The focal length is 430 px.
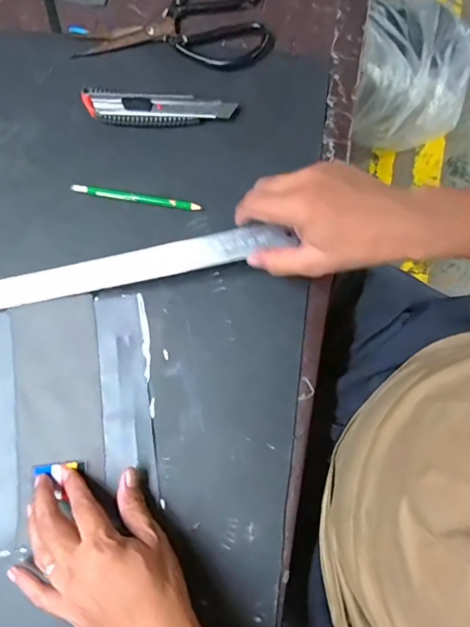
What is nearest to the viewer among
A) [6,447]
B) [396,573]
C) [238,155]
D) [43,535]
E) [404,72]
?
[396,573]

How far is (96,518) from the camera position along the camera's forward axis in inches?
13.40

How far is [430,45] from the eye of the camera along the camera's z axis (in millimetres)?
1144

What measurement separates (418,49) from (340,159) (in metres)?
0.967

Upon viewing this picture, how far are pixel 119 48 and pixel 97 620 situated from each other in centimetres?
55.3

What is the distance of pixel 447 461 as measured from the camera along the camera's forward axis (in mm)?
285

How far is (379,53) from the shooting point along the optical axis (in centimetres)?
114.3

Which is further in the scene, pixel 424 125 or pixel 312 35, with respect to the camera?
pixel 424 125

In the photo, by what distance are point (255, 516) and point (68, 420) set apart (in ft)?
0.642

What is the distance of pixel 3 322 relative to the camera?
0.423m

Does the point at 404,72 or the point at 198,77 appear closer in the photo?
the point at 198,77

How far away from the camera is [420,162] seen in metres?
1.274

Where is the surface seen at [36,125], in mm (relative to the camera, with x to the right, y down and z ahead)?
(-219, -207, 469)

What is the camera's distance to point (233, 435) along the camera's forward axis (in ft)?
1.298

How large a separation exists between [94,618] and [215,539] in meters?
0.112

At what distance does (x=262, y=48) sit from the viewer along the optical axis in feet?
1.556

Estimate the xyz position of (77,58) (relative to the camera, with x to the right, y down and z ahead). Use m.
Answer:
(-0.179, -0.289, 0.484)

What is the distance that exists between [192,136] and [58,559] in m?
0.411

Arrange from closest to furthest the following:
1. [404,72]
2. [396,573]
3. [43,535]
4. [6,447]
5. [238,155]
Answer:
[396,573] → [43,535] → [6,447] → [238,155] → [404,72]

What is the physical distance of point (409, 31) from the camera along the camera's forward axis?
118.3 centimetres

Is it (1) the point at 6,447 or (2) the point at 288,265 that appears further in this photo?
(1) the point at 6,447

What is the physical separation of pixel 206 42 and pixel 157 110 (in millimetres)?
108

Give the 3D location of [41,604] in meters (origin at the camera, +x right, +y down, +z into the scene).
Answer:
(-0.153, 0.230, 0.337)
